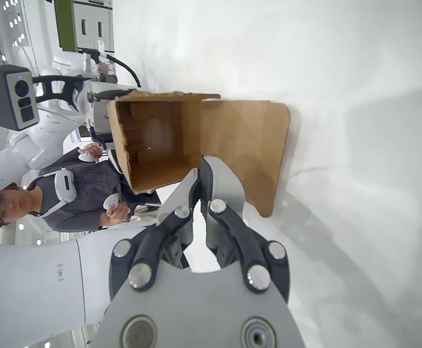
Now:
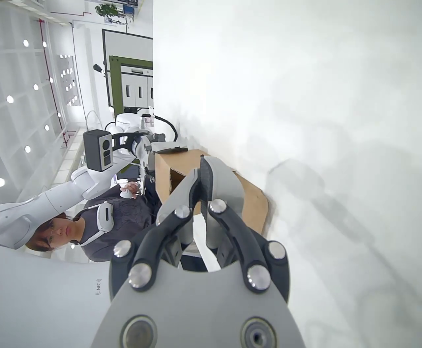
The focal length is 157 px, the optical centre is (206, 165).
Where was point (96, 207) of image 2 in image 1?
[53, 174]
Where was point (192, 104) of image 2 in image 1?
[168, 49]
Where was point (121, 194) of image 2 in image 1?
[80, 157]
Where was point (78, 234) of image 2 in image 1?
[36, 206]
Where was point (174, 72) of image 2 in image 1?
out of view
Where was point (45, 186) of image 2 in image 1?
out of view
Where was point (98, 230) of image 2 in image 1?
[59, 200]
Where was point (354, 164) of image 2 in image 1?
out of view
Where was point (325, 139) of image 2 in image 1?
out of view
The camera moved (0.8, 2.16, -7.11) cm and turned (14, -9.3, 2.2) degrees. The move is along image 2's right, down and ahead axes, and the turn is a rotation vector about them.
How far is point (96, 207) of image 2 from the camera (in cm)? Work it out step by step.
In image 1: (53, 174)
Lens distortion: too large to triangulate
Estimated depth ≈ 89.1 cm
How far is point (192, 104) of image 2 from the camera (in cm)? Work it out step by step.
In image 1: (168, 49)
Lens distortion: small
With the camera's turn undone = (168, 49) rotated by (-14, 9.3, -2.2) degrees = (194, 103)
Disparity in x = 194 - 192 = 2 px, too small to triangulate
Estimated depth ≈ 31.0 cm
